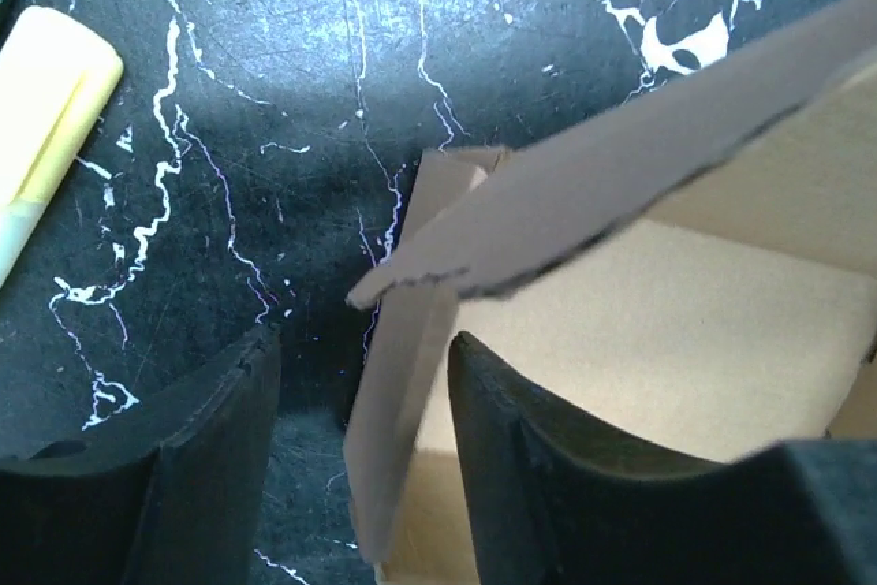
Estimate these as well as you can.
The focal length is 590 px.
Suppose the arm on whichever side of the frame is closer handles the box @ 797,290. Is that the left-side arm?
No.

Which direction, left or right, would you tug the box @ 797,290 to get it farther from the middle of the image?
Right.

